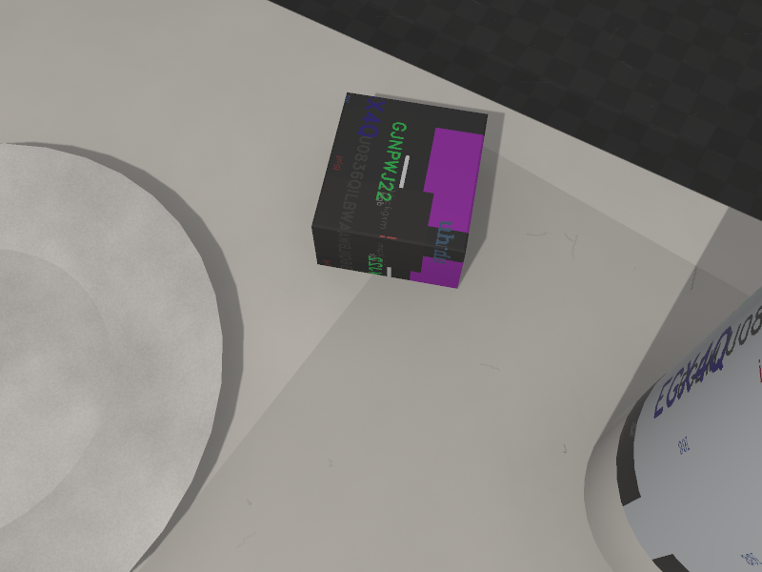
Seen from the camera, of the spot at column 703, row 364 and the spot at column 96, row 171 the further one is the spot at column 96, row 171.
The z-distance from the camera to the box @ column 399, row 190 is 0.28 m.
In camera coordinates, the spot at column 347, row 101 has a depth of 0.30 m.
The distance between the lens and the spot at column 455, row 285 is 0.29 m.
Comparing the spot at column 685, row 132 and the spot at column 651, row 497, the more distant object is the spot at column 685, row 132.
